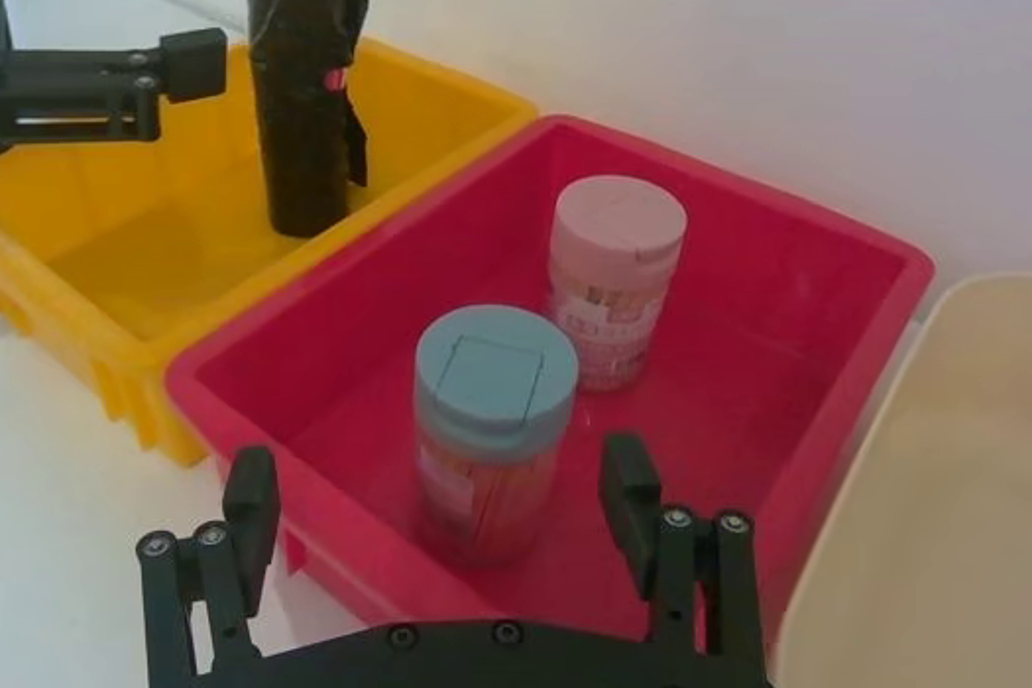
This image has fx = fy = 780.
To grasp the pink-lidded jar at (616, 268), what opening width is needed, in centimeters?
4.6 cm

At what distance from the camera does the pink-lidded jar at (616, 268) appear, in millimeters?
283 mm

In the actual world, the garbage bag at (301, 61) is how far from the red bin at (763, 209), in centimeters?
20.9 cm

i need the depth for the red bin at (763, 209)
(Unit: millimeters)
326 mm

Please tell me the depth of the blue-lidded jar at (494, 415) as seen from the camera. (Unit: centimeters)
21.6 cm

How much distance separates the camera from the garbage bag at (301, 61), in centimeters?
34.1 cm

